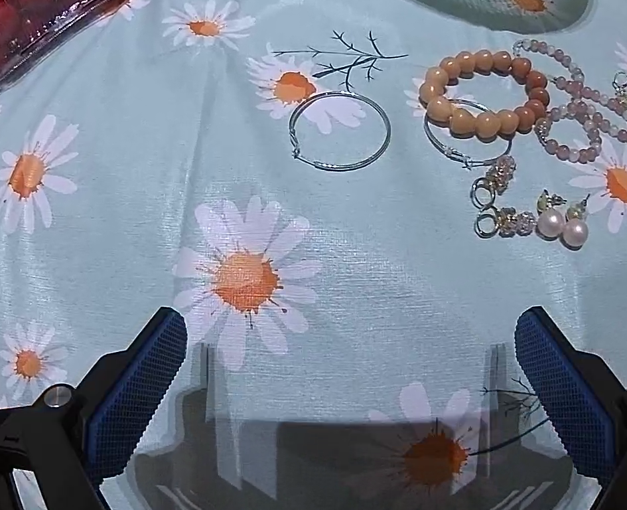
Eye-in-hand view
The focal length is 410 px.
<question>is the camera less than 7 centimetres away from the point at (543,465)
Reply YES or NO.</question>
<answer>NO</answer>
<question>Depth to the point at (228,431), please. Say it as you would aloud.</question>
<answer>fourteen centimetres</answer>
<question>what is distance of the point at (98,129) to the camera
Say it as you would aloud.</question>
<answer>eighteen centimetres</answer>
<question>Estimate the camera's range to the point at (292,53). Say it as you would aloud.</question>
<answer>nineteen centimetres</answer>
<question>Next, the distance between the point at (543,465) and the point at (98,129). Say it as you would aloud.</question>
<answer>twenty-five centimetres</answer>
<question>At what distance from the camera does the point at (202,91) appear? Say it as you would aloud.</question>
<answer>eighteen centimetres</answer>
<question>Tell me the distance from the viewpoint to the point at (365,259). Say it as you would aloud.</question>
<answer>fifteen centimetres</answer>
